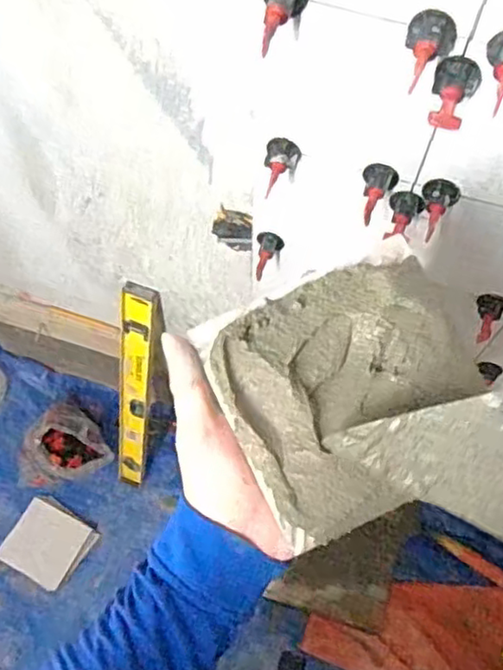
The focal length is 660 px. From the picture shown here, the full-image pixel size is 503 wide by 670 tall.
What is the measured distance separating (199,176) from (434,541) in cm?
100.7

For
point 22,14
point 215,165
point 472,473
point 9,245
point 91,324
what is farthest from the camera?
point 91,324

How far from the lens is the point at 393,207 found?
0.63 metres

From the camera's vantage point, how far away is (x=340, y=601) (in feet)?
4.48

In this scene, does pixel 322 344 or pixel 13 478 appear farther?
pixel 13 478

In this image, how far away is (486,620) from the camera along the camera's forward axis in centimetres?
136.8

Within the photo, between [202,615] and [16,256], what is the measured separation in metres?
0.89

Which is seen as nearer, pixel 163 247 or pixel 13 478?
pixel 163 247

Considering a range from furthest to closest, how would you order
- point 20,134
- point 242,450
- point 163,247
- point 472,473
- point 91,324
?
point 91,324, point 163,247, point 20,134, point 242,450, point 472,473

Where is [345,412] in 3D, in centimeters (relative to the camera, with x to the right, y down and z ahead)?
(5.5, 4.6, 38.1)

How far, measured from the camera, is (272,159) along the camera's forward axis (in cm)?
61.0

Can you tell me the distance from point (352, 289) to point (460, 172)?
23.8 centimetres

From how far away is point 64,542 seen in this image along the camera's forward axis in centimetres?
140.2

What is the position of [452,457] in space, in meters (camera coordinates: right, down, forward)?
(0.100, 0.062, 0.325)

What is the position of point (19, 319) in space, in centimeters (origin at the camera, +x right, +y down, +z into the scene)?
(-44.5, -2.6, 127.1)

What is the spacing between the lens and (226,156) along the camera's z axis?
69.0 centimetres

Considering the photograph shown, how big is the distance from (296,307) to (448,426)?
125 millimetres

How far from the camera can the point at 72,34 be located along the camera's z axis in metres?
0.61

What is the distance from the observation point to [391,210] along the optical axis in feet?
2.06

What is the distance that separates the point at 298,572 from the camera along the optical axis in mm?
1364

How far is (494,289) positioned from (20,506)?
1136 mm

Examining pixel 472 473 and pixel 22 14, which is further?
pixel 22 14

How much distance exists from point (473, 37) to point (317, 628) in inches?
47.36
